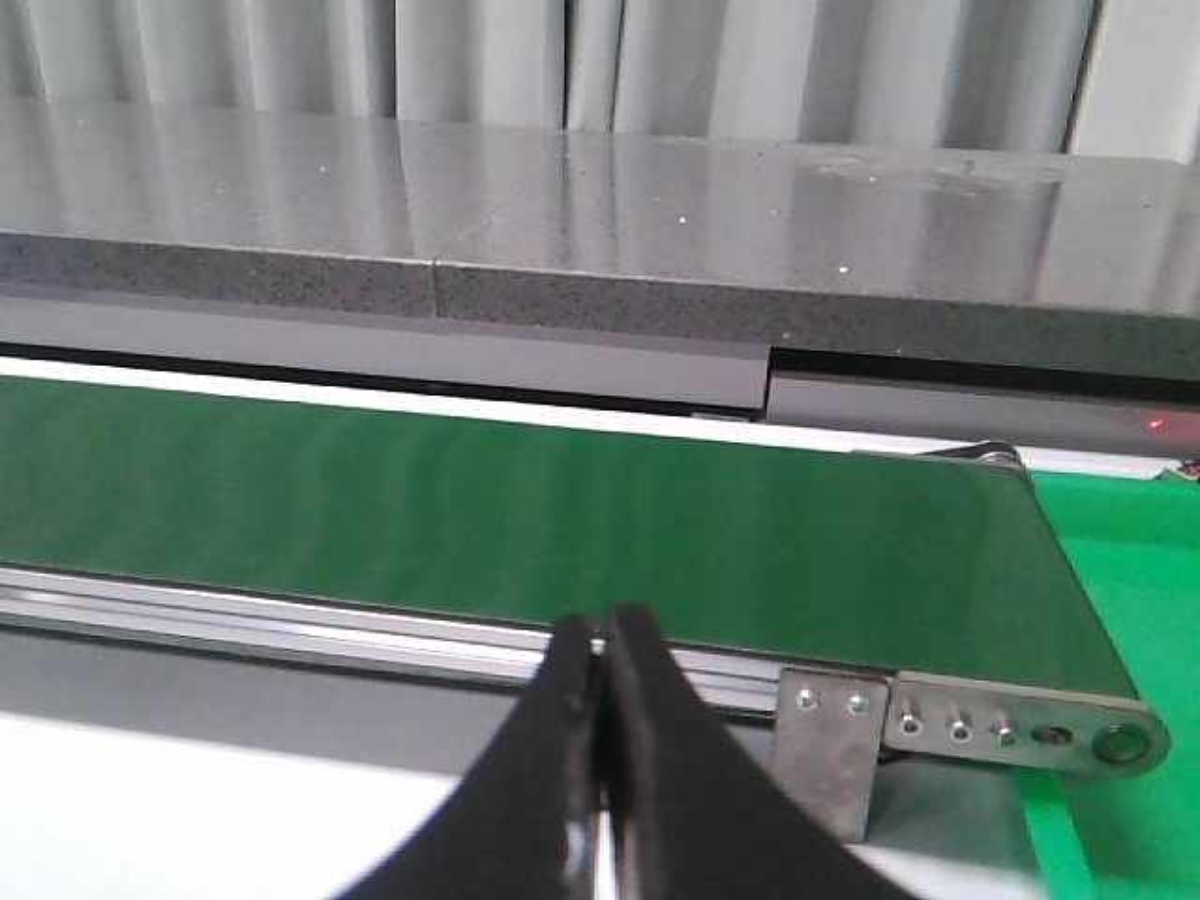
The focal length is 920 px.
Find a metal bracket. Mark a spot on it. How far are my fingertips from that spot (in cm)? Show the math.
Where the fingertips would meet: at (617, 681), depth ≈ 11.7 cm
Metal bracket: at (831, 713), depth ≈ 29.5 cm
Forward = object depth - fingertip depth = 29.5 - 11.7 = 17.8 cm
Right of the fingertips ≈ 7.3 cm
Down from the fingertips ≈ 5.9 cm
Straight-line distance = √(forward² + right² + down²) = √(17.8² + 7.3² + 5.9²) = 20.1 cm
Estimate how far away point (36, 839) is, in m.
0.309
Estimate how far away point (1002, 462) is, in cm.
42.0
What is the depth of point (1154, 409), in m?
0.576
